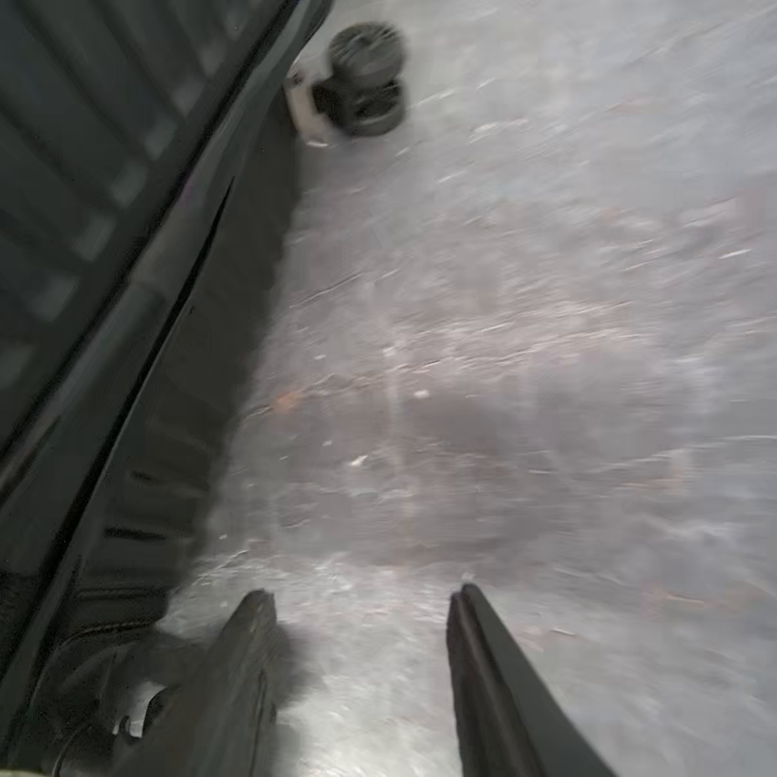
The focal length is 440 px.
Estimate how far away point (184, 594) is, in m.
0.23
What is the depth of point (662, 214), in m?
0.25
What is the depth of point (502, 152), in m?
0.28
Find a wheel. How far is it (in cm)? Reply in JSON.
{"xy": [366, 50], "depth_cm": 29.1}
